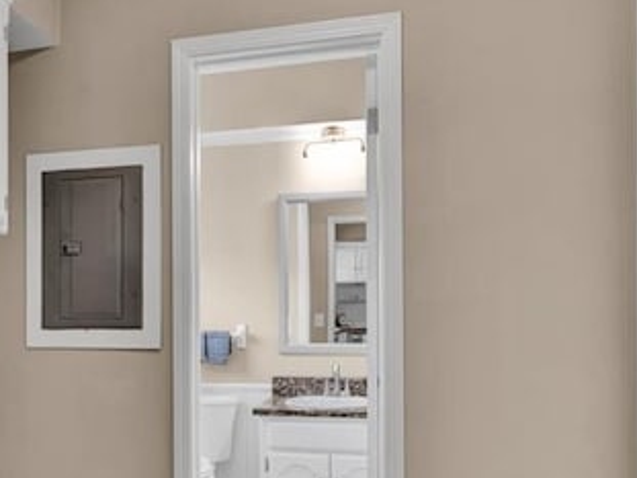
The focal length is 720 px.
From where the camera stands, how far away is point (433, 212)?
2.35 metres

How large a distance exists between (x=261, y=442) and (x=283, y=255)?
109 cm

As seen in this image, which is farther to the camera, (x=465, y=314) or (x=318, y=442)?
(x=318, y=442)

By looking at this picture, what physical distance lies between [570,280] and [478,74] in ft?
2.21

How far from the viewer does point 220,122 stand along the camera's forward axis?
13.2 feet

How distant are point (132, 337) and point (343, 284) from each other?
1.71 meters

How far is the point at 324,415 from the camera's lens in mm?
3187

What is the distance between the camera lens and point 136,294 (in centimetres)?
242

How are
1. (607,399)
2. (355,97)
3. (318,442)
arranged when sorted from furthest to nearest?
(355,97) > (318,442) > (607,399)

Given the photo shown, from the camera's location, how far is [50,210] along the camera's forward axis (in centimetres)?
251

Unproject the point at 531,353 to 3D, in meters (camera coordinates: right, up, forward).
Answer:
(0.62, -0.35, 2.28)

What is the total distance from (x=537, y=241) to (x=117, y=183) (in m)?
1.36

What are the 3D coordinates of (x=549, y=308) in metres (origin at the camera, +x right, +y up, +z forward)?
(0.67, -0.21, 2.29)

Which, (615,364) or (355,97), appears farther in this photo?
(355,97)

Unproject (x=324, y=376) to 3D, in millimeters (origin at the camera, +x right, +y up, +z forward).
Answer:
(27, -726, 3829)

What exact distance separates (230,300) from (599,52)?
7.49 feet

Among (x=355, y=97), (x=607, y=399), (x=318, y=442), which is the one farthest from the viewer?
(x=355, y=97)

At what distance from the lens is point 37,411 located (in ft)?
7.92

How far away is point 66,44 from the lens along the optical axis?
256cm

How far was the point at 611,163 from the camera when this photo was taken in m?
2.31

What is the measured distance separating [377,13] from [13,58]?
130 centimetres

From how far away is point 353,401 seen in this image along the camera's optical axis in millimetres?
3605

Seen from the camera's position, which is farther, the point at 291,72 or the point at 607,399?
the point at 291,72
